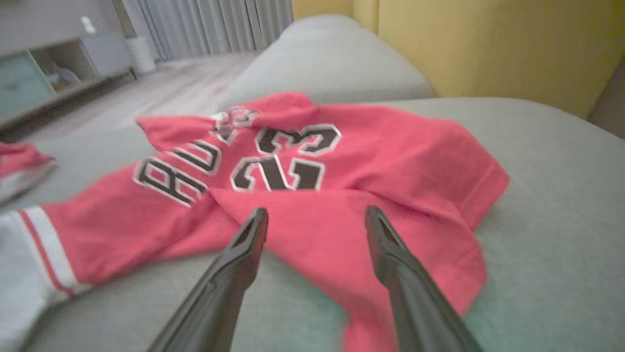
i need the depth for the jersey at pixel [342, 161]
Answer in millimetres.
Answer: about 192 mm
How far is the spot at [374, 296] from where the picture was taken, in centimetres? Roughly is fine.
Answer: about 12 cm
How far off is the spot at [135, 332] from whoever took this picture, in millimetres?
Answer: about 139 mm
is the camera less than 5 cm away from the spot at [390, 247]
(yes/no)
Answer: no
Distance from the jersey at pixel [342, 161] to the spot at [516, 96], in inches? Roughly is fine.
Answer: about 20 in
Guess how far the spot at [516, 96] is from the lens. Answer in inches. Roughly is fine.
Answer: about 19 in
